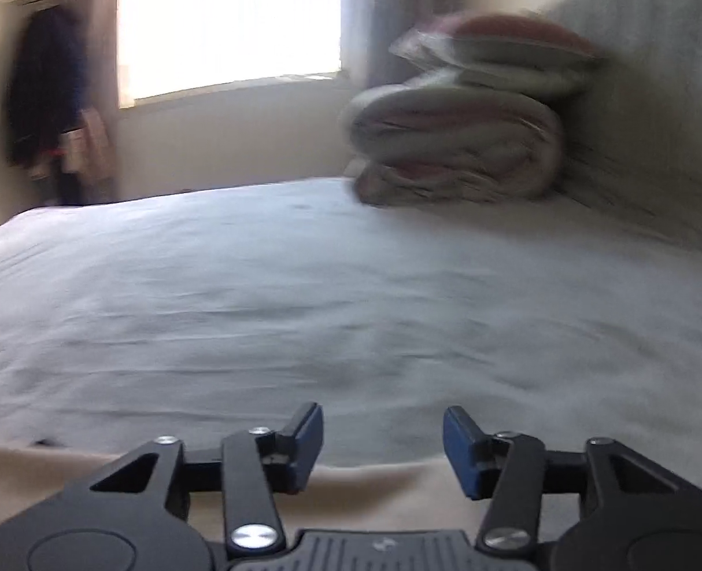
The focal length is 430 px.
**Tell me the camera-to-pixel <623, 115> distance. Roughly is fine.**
72 cm.

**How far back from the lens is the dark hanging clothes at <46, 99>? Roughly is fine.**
174 cm.

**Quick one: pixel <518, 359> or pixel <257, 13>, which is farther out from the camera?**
Pixel <257, 13>.

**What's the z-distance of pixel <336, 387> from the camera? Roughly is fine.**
30 cm.

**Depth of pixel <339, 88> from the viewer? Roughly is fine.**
222 cm.

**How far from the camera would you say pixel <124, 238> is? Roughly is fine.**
84 cm.

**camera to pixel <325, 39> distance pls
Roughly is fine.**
224 cm.

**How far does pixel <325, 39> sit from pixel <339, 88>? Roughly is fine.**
36 cm.

